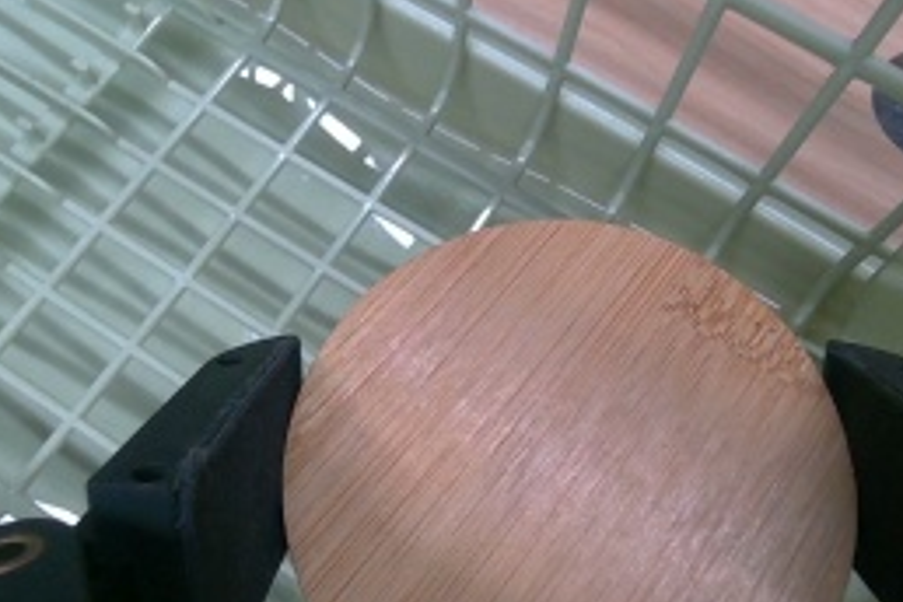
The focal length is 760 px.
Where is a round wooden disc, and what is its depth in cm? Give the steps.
Location: (572, 481)
Edge pixels: (288, 484), (852, 484)
Size in the image = 852 − 288 = 564 px
Real size ≈ 6.1 cm
Depth = focal length × real size / size in the image = 760 × 6.1 / 564 = 8.2 cm
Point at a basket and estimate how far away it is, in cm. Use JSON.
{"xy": [124, 127], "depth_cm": 22.9}
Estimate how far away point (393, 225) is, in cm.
22.7
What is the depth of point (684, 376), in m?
0.085
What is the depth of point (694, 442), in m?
0.082
